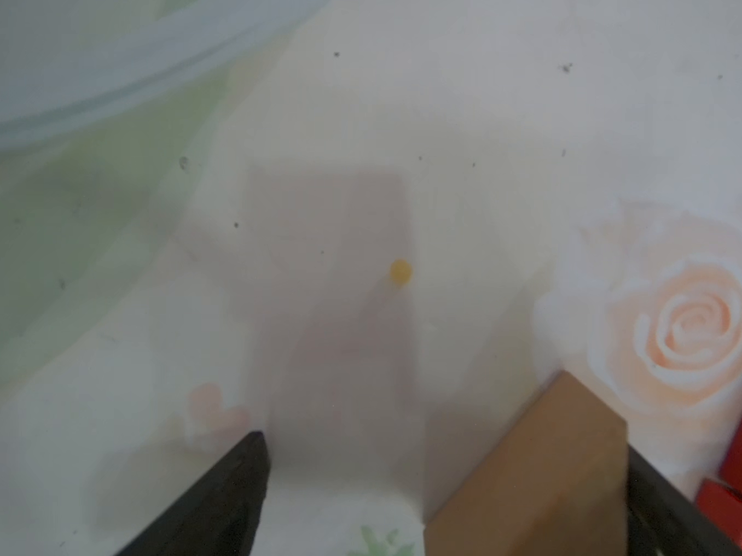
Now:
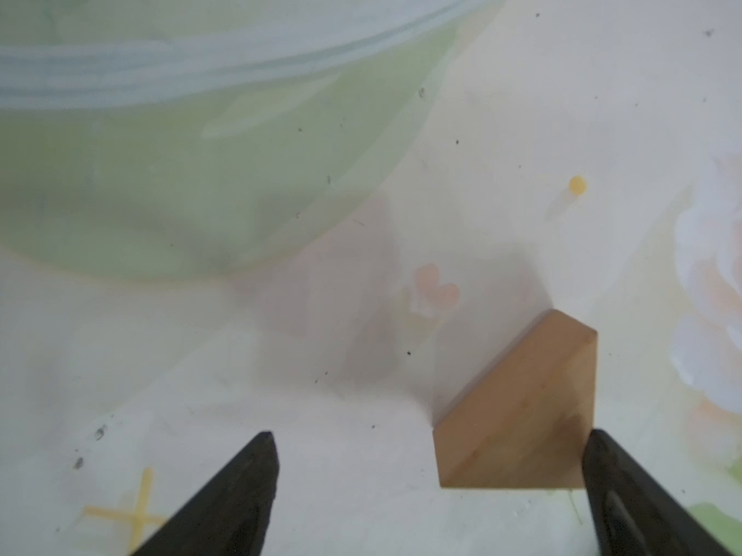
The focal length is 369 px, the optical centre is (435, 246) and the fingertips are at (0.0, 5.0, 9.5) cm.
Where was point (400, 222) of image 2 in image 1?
[164, 332]
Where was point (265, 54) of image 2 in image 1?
out of view
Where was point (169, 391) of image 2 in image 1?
out of view
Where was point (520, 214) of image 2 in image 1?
[327, 311]
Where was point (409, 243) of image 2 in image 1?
[178, 358]
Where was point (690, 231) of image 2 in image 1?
[552, 318]
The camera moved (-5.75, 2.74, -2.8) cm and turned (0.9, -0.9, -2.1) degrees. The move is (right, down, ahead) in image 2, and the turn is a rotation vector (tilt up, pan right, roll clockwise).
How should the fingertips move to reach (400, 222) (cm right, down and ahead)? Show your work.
Same point in image 1: (164, 332)
Lens distortion: small
With the camera's turn undone = (164, 332) rotated by (-0.9, 0.9, 2.1) degrees = (169, 327)
Shift in x = 169 - 400 = -231 px
Pixels from centre = 169 - 435 = -266 px
Depth = (focal length × move right - pixels from centre × move ahead) / shift = (369 × (-5.75) - (-266) × (-2.8)) / (-231) = (-2121.75 - 744.8) / (-231) = -2866.55 / (-231) = 12.4 cm
Right of the camera = (x - centre x) × depth / focal length = (400 - 435) × 12.4 / 369 = -1.2 cm
Down from the camera = (y - centre y) × depth / focal length = (222 - 246) × 12.4 / 369 = -0.8 cm
From the fingertips = (right, down, depth) - fingertips = (-1.2, -0.8, 12.4) - (0.0, 5.0, 9.5) = (-1.2, -5.8, 2.9) cm
Is that point where the fingertips would close? no
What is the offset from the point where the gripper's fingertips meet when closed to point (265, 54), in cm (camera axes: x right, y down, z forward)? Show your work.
Same point in image 1: out of view, so can't triangulate
Depth by eye ≈ 11.9 cm
Right of the camera ≈ -5.5 cm
Down from the camera ≈ -5.8 cm
From the fingertips = (right, down, depth) - fingertips = (-5.5, -5.8, 11.9) - (0.0, 5.0, 9.5) = (-5.5, -10.8, 2.4) cm
Is that point where the fingertips would close? no
